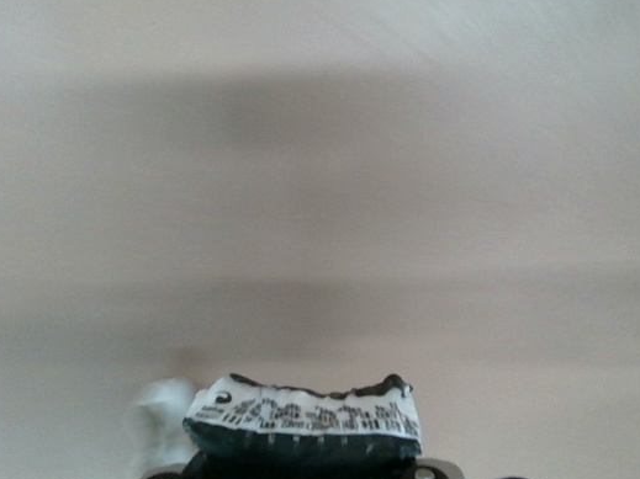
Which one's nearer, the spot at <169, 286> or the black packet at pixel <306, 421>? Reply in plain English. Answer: I'd say the black packet at pixel <306, 421>.
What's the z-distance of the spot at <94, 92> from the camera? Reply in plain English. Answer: 22.6cm, roughly.
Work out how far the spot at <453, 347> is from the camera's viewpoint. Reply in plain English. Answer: 25.2cm from the camera.
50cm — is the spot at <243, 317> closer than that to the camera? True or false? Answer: True
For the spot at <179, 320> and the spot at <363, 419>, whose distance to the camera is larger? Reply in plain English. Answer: That would be the spot at <179, 320>.
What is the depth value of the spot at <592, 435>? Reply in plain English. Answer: The depth is 26.2cm.
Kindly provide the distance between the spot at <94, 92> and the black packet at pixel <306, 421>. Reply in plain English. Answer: About 18.7cm, straight-line.
